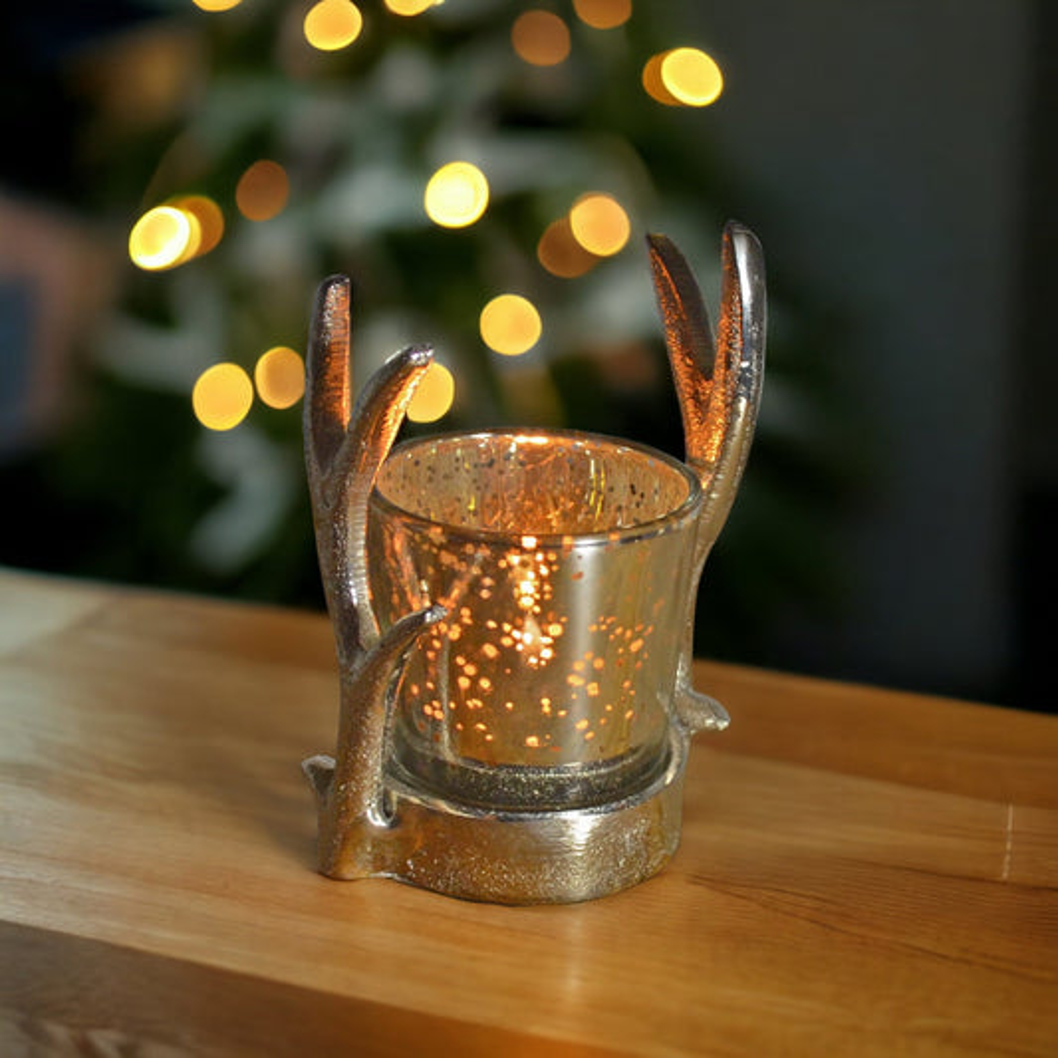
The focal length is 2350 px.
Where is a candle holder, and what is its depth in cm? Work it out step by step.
Pixel: (519, 612)
Endpoints: (441, 892), (650, 237)
Apparent size = sqrt((650 - 441)^2 + (892 - 237)^2) = 688 px
Actual size ≈ 14.0 cm
Distance = focal length * actual size / apparent size = 2350 * 14.0 / 688 = 47.8 cm
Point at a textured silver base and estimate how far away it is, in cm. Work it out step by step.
Pixel: (529, 844)
Endpoints: (362, 860), (679, 824)
Apparent size = sqrt((679 - 362)^2 + (860 - 824)^2) = 319 px
Actual size ≈ 6.5 cm
Distance = focal length * actual size / apparent size = 2350 * 6.5 / 319 = 47.9 cm
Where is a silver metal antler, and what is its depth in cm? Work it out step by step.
Pixel: (344, 574)
Endpoints: (344, 276), (356, 872)
Apparent size = sqrt((356 - 344)^2 + (872 - 276)^2) = 596 px
Actual size ≈ 12.0 cm
Distance = focal length * actual size / apparent size = 2350 * 12.0 / 596 = 47.3 cm
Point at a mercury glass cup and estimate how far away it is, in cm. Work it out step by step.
Pixel: (534, 614)
Endpoints: (534, 431), (534, 808)
Apparent size = 808 - 431 = 377 px
Actual size ≈ 7.7 cm
Distance = focal length * actual size / apparent size = 2350 * 7.7 / 377 = 48.0 cm
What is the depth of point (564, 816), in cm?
47.5
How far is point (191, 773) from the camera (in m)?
0.53
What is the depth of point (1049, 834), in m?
0.51
